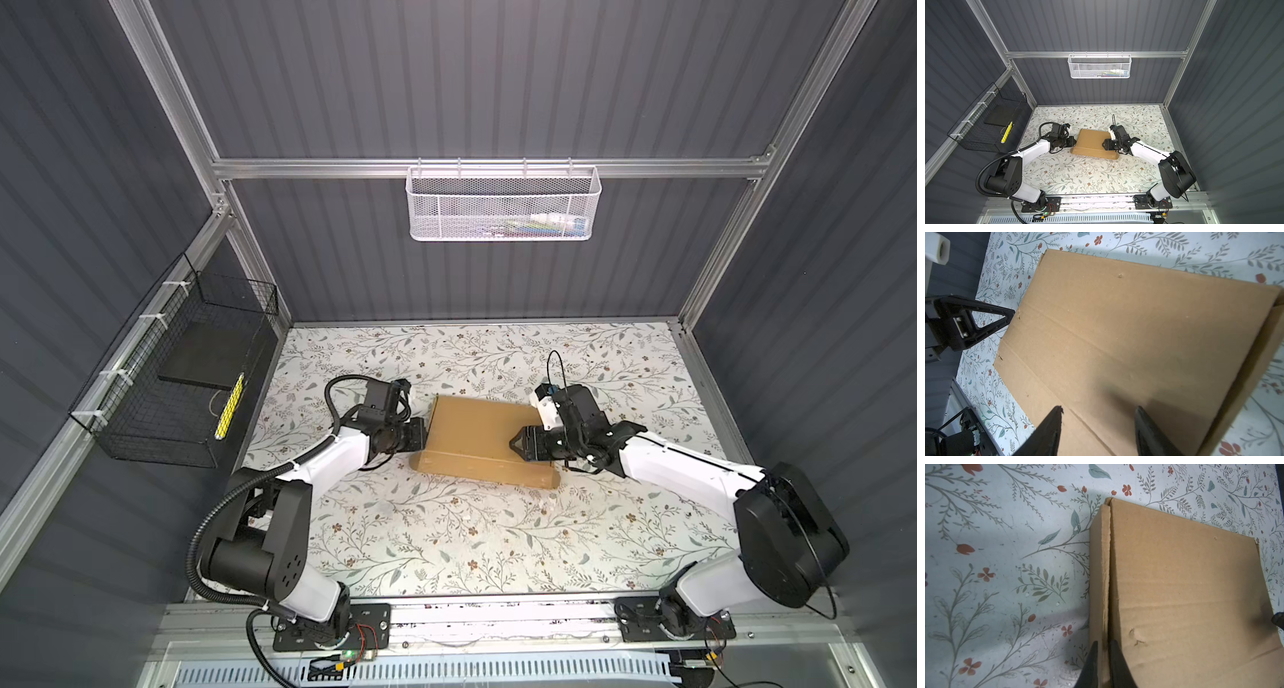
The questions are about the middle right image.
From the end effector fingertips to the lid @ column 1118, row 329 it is 2.9 inches.
